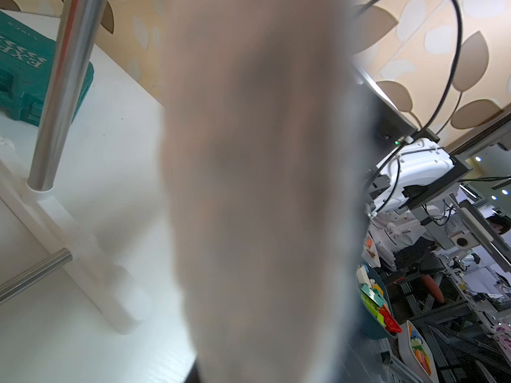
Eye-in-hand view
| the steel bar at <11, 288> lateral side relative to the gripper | Left |
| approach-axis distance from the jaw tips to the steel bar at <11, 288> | 9.3 centimeters |
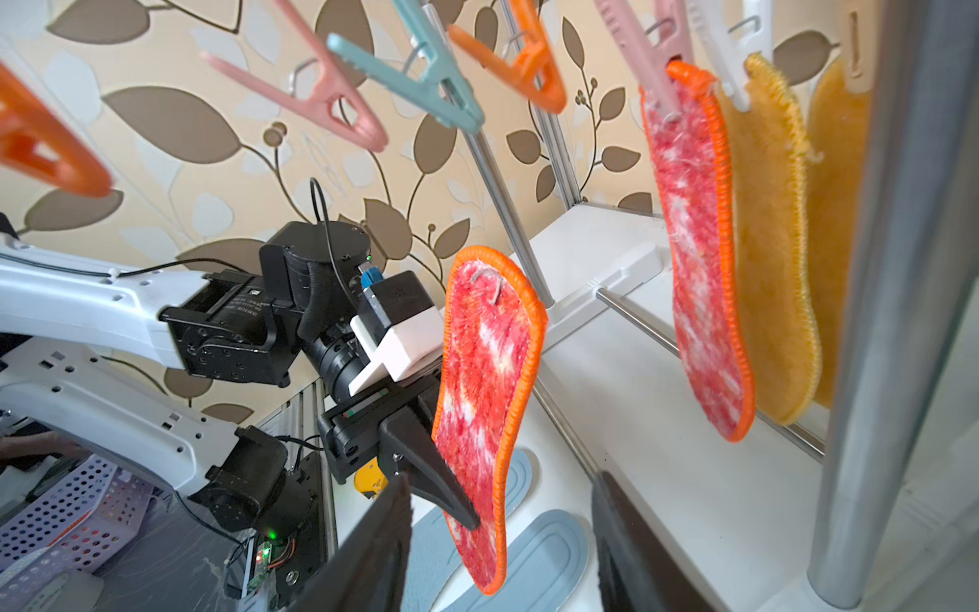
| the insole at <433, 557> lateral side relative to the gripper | Left |
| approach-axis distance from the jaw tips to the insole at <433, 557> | 15.3 centimeters |
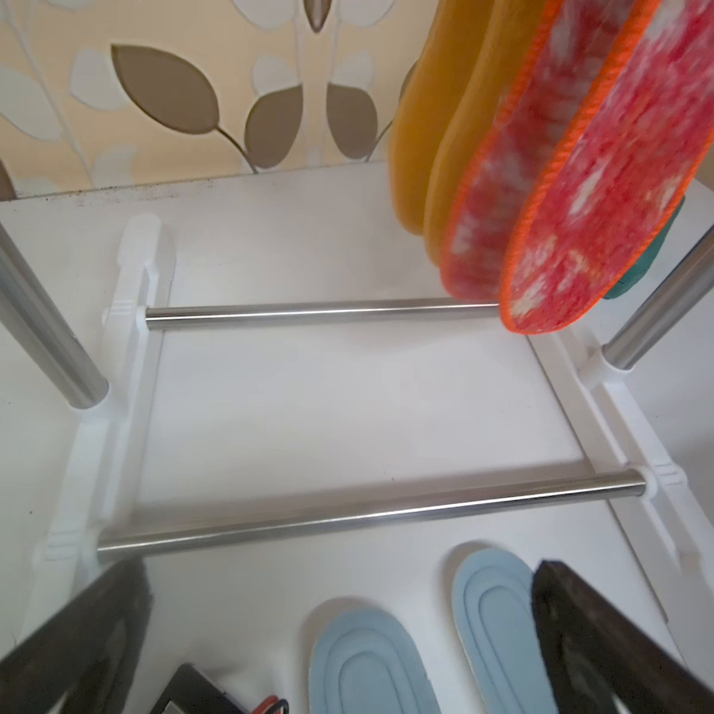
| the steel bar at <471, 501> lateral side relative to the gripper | Right |
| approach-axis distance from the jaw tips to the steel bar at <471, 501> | 12.8 centimeters |
